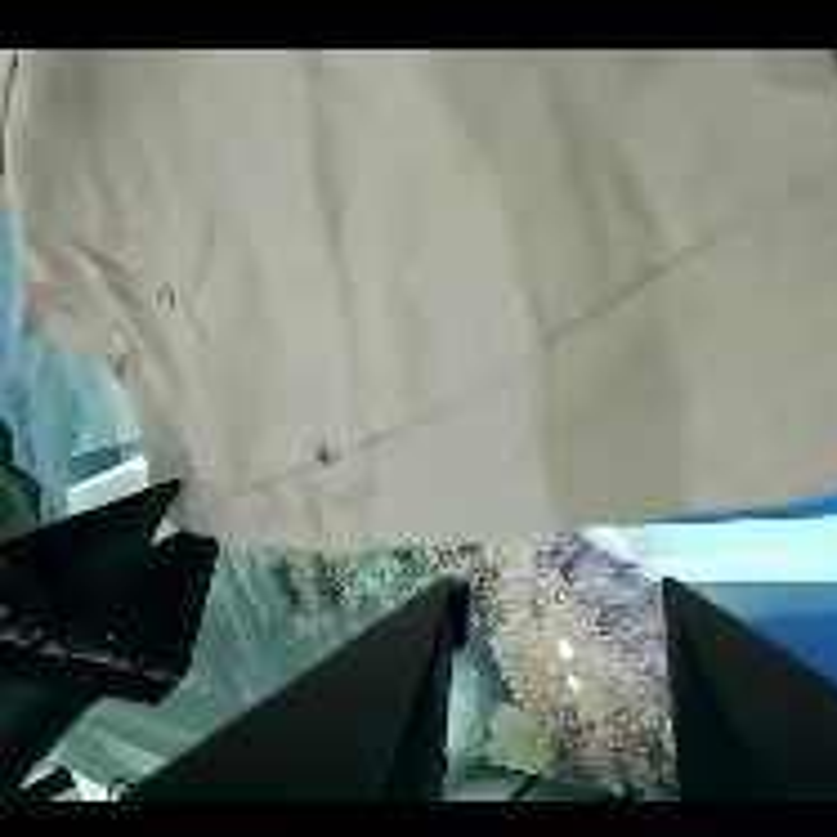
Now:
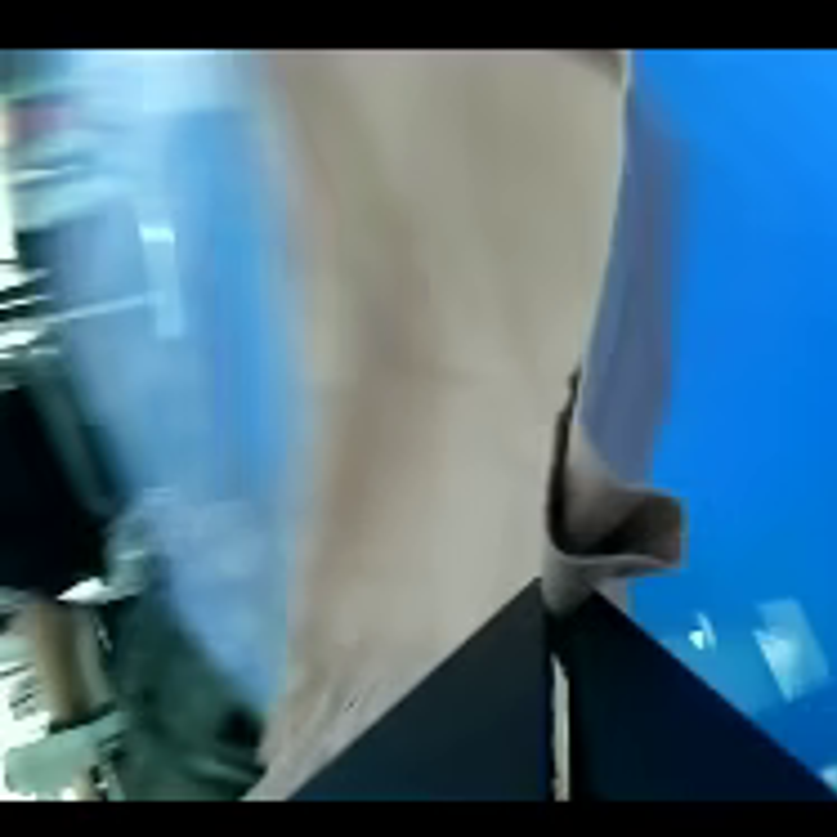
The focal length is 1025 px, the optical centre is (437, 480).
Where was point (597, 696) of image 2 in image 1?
on the gripper
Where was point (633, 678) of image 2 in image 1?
on the gripper
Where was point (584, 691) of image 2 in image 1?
on the gripper
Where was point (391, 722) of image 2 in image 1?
on the gripper
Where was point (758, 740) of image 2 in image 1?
on the gripper
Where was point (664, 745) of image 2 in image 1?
on the gripper
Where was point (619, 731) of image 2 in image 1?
on the gripper
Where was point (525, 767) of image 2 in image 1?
on the gripper
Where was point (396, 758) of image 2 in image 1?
on the gripper
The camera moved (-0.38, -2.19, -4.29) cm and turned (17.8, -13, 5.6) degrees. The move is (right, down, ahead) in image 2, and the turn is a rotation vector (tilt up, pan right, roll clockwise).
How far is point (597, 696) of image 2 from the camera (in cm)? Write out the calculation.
Same point in image 1: it moves with the camera, so can't triangulate
Estimated depth ≈ 12.2 cm
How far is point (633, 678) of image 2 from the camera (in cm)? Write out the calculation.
Same point in image 1: it moves with the camera, so can't triangulate
Estimated depth ≈ 12.4 cm
